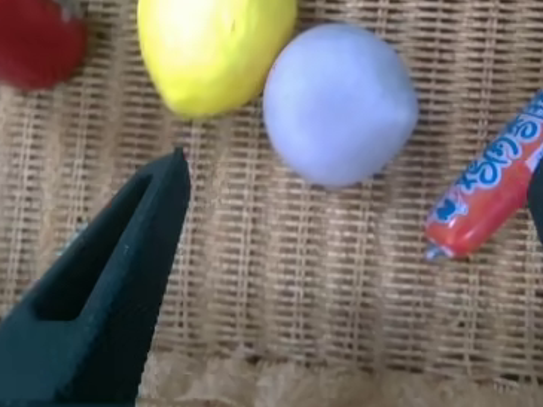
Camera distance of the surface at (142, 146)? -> around 250 mm
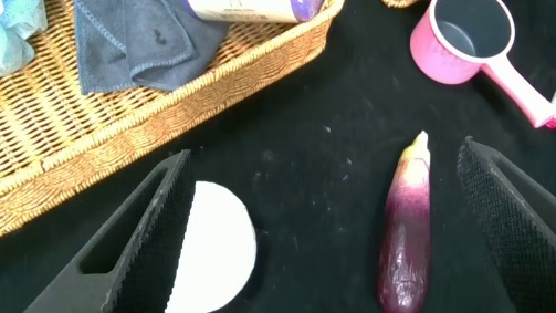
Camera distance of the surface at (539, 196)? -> around 88 mm
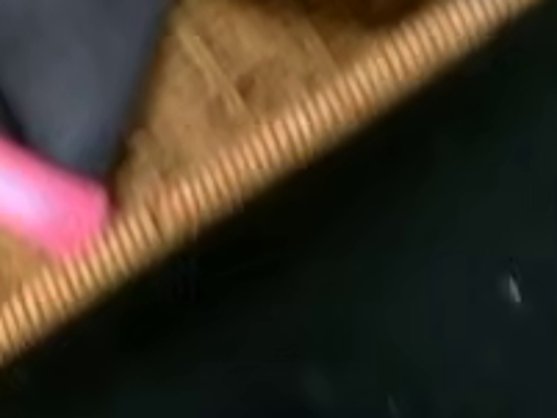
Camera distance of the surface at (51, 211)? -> around 217 mm
